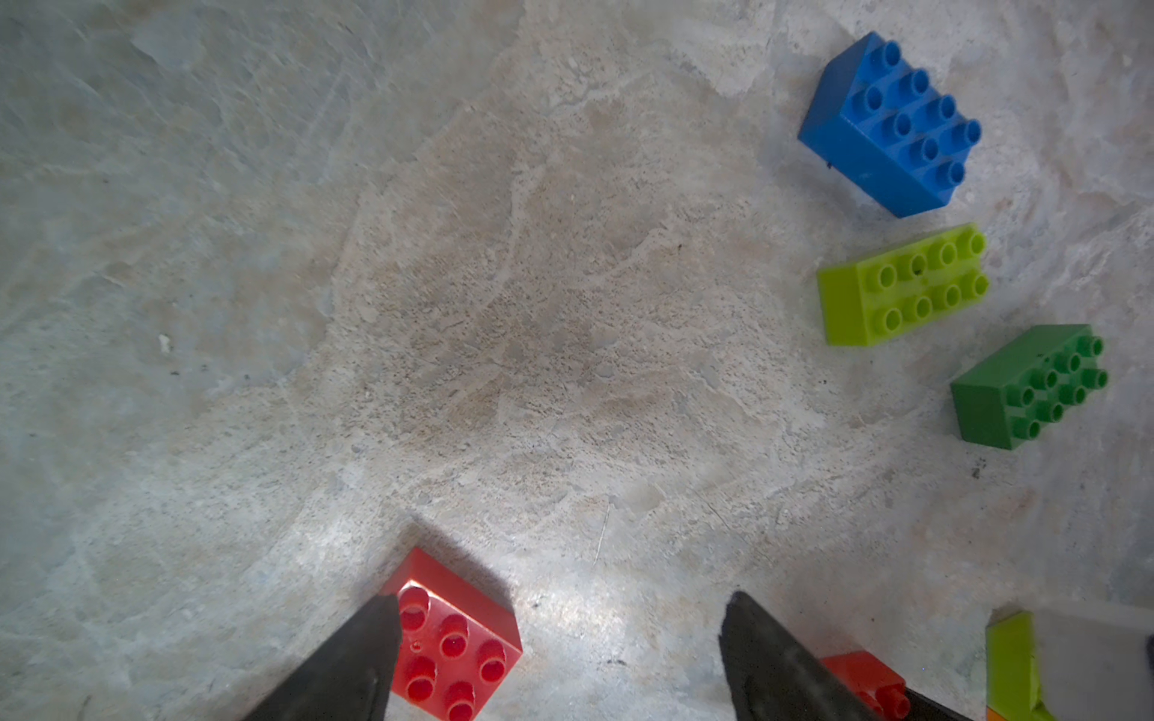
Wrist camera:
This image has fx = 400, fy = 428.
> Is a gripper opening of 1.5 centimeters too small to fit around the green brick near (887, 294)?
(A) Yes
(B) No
A
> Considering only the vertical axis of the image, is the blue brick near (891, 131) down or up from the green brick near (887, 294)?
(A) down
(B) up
B
